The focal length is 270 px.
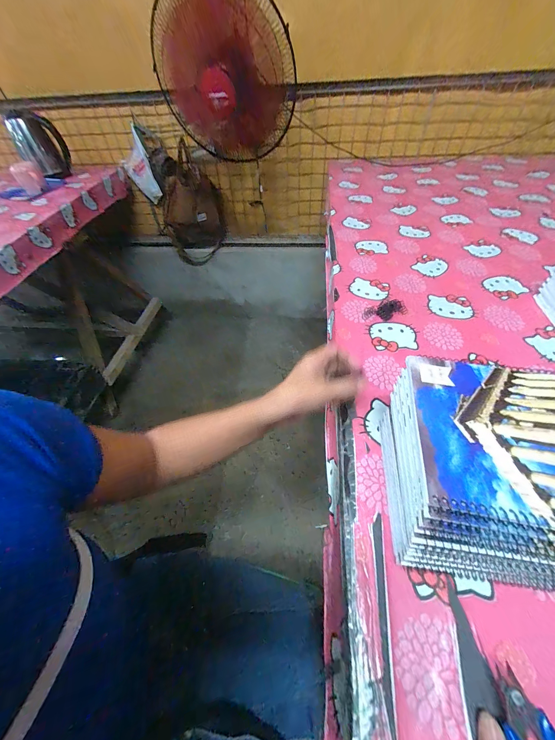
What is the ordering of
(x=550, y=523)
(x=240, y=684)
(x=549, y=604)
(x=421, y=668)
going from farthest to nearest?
(x=240, y=684) → (x=549, y=604) → (x=421, y=668) → (x=550, y=523)

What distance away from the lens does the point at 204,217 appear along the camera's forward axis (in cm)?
140.8

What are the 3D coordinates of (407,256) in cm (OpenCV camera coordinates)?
(30.8, -26.9, 64.9)

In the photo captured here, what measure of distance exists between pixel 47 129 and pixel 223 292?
98.3 centimetres

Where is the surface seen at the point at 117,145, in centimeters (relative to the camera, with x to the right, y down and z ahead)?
(-72.6, -102.1, 124.7)

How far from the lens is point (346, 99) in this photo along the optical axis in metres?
1.057

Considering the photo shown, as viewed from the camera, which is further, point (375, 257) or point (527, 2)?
point (527, 2)

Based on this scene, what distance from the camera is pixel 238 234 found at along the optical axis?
1.461 meters

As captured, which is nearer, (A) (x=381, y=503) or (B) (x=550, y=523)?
(B) (x=550, y=523)

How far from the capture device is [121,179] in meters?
1.306

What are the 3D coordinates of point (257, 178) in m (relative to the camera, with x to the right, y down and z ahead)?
(-0.093, -0.884, 1.271)

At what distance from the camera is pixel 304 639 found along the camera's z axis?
1.144ft

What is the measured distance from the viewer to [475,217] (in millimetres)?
766

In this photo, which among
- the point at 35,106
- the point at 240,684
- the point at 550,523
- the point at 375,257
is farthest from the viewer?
the point at 35,106

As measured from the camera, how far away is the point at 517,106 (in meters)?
1.014

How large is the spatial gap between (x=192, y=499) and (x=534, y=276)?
1.266 meters

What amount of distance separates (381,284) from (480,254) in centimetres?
27.8

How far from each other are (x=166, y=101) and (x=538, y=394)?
147.6cm

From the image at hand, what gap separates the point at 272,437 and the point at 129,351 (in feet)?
2.822

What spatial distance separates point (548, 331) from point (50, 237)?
1.341m

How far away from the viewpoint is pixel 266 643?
0.346 meters

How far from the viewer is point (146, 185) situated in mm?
1328

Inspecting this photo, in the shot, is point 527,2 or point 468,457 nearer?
point 468,457
